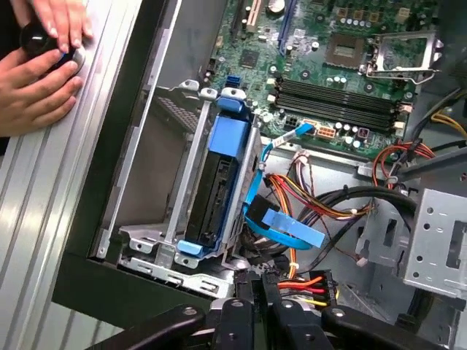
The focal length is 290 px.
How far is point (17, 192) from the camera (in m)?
0.411
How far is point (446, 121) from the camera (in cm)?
27.9
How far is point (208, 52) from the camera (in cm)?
36.2
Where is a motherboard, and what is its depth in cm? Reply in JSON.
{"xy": [299, 55], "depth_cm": 35.4}
